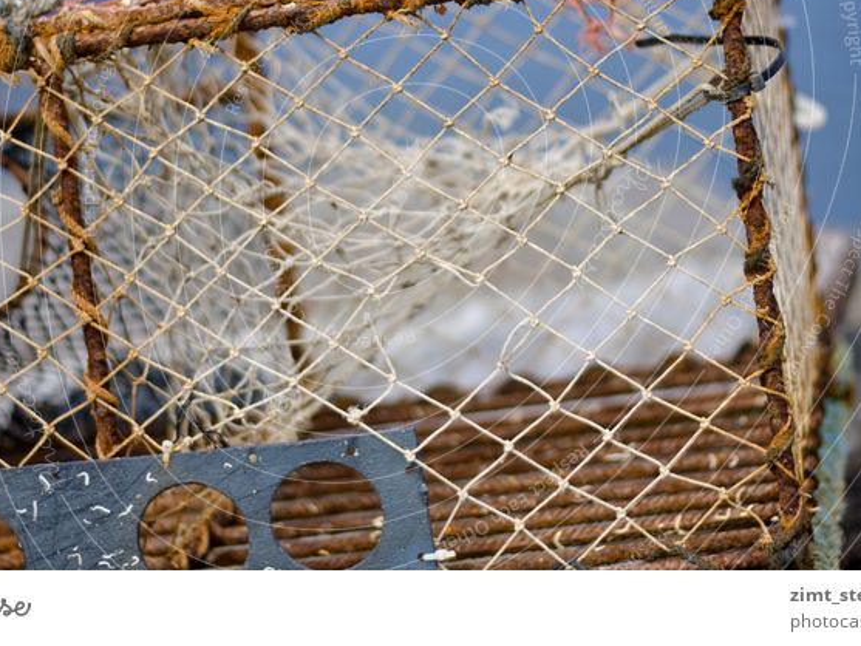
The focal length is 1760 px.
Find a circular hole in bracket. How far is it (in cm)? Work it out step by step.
Position in the image: (326, 516)
Edges: (277, 492), (377, 541)
Size in the image = sqrt((377 - 277)^2 + (541 - 492)^2) = 111 px
True size: about 6.0 cm
Distance = focal length * true size / size in the image = 1760 * 6.0 / 111 = 95.1 cm
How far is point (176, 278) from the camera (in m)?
0.936
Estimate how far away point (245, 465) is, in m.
0.780
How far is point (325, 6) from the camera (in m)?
0.756
